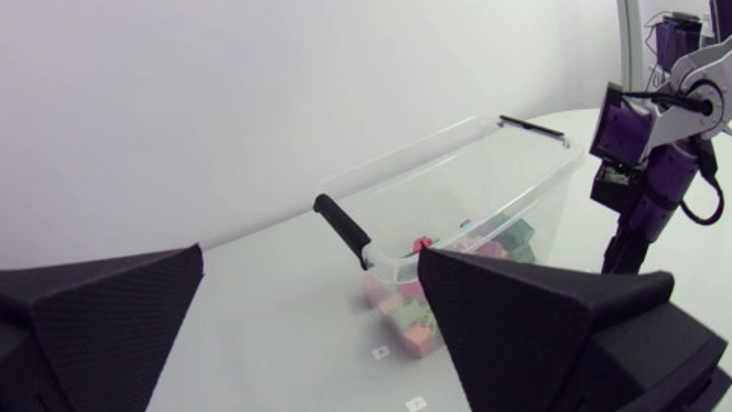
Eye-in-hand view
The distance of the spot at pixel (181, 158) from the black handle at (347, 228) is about 0.408 m.
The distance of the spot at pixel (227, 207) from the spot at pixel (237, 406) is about 0.392 m.
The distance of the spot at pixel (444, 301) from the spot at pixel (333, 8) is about 0.606 m.
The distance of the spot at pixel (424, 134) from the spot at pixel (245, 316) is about 0.531 m.
